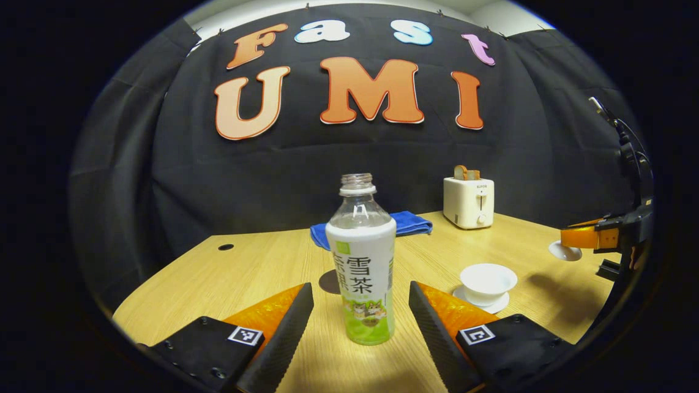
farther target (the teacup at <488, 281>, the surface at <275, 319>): teacup at <488, 281>
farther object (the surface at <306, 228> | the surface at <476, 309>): surface at <306, 228>
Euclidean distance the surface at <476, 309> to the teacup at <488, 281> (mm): 158
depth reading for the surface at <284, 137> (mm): 635
